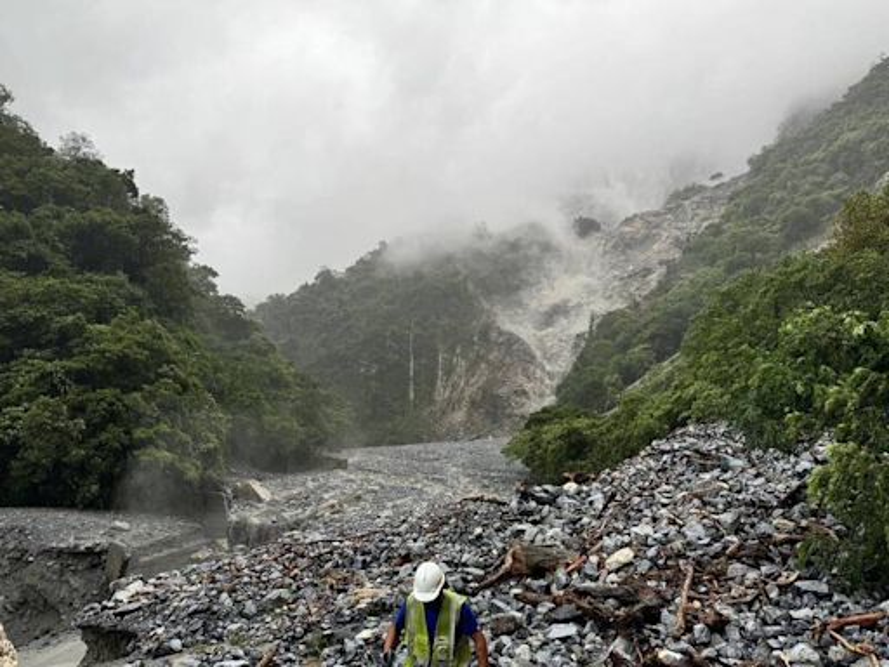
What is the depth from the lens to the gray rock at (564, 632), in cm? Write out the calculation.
Edges: (546, 633), (578, 629)
Actual size parallel to the image plane ≈ 38.3 cm
Apparent size = √((578 - 546)² + (633 - 629)²) = 32 px
Focal length ≈ 670 px
Distance from the camera = focal length × actual size / apparent size = 670 × 38.3 / 32 = 801.9 cm
